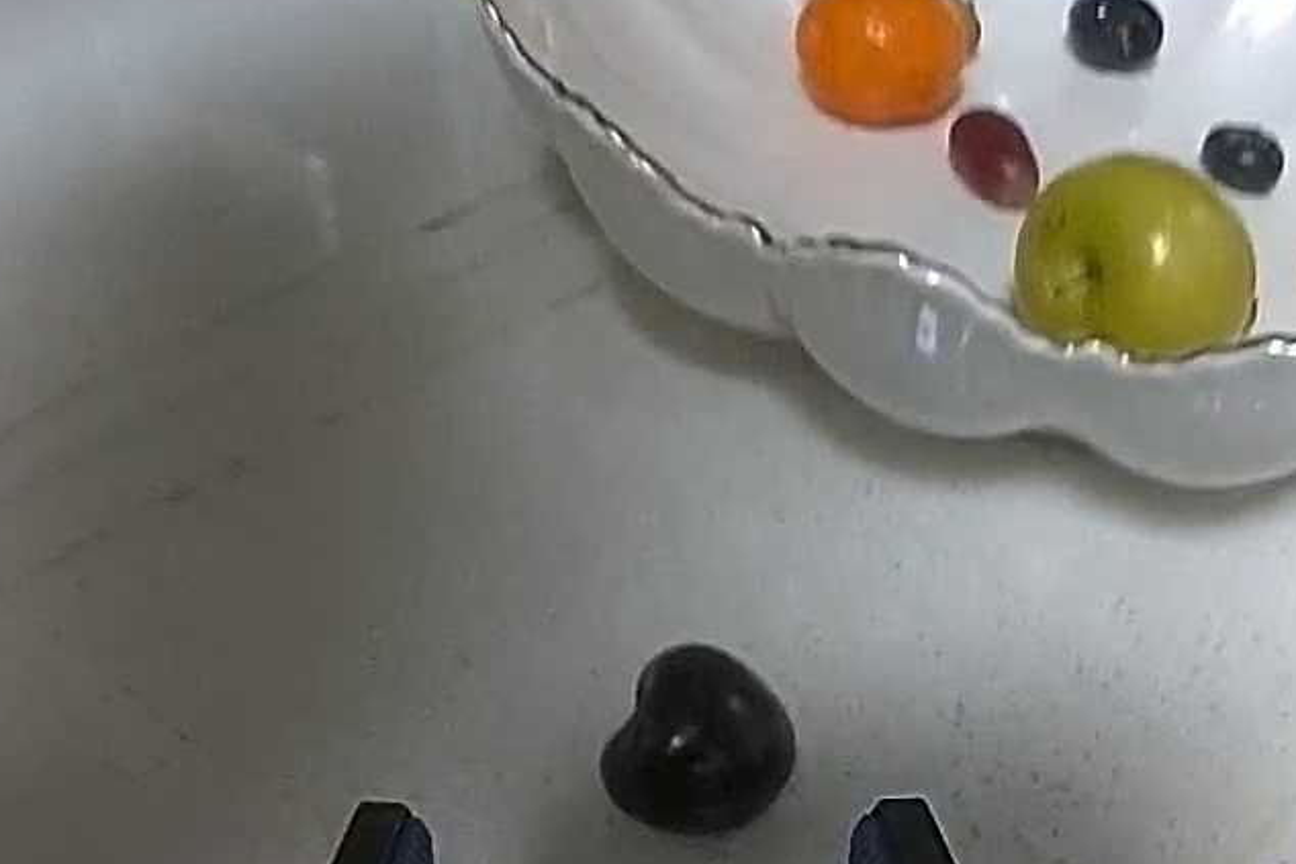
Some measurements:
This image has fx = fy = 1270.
The real-world width of the glossy dark heart-shaped fruit at pixel (x=706, y=744) is close to 25 millimetres.
In the comparison between the dark berry at pixel (x=1115, y=33) and the green fruit at pixel (x=1137, y=256), the closer to the camera is the green fruit.
The range from the camera to the glossy dark heart-shaped fruit at pixel (x=706, y=744) is 180 millimetres.
The picture puts the scalloped bowl at a depth of 318 millimetres.
